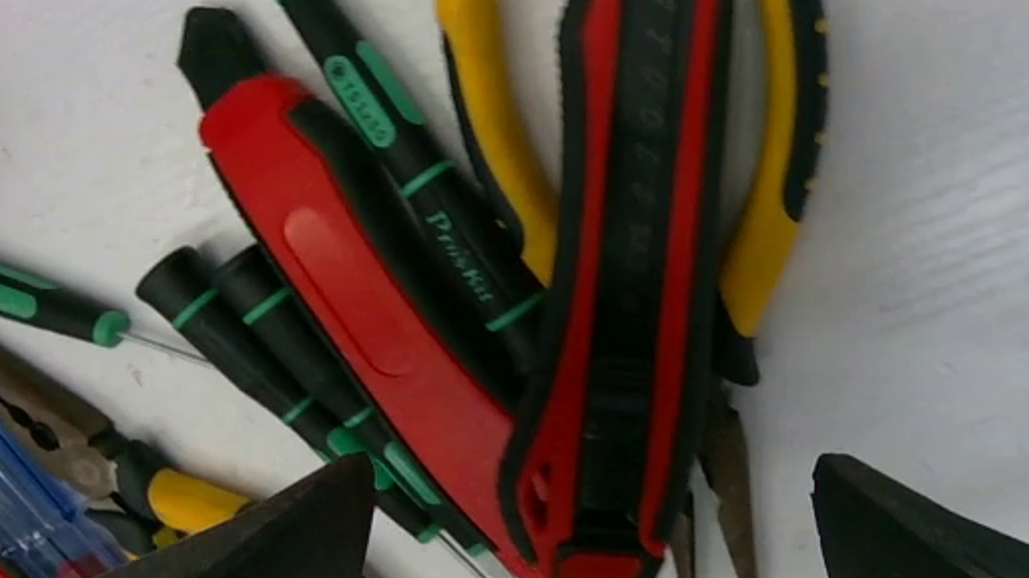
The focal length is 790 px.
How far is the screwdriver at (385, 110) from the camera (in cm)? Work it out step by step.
Actual size ≈ 1.3 cm
Opposite edges: (357, 129), (408, 96)
Size in pixels = √((408 − 357)² + (129 − 96)²) = 61 px
Depth = focal length × actual size ÷ size in pixels = 790 × 1.3 ÷ 61 = 16.8 cm
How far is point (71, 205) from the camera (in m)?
0.200
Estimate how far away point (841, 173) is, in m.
0.161
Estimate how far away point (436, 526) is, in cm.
21.0
